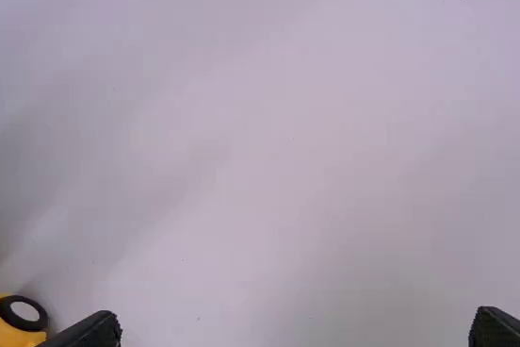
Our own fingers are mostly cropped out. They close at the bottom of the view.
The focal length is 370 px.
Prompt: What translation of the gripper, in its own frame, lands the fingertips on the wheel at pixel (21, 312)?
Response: 6.2 in left; 3.1 in down; 3.5 in forward

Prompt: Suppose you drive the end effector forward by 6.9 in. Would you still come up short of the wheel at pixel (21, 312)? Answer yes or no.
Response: no

